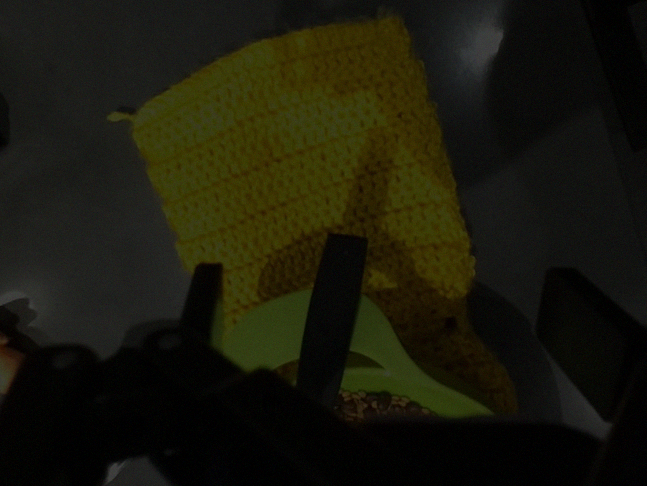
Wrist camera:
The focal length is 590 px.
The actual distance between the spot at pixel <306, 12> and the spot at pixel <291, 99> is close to 5.3 cm.
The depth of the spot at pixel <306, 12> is 34.0 cm.
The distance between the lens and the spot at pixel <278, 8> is 34.0 cm.
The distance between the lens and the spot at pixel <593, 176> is 34.9 cm.
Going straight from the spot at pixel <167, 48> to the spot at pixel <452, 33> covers 16.7 cm.
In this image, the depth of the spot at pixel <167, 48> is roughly 34.8 cm.
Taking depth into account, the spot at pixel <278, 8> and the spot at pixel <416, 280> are 17.7 cm apart.
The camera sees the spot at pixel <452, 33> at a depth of 33.8 cm.
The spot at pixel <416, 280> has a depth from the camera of 34.2 cm.
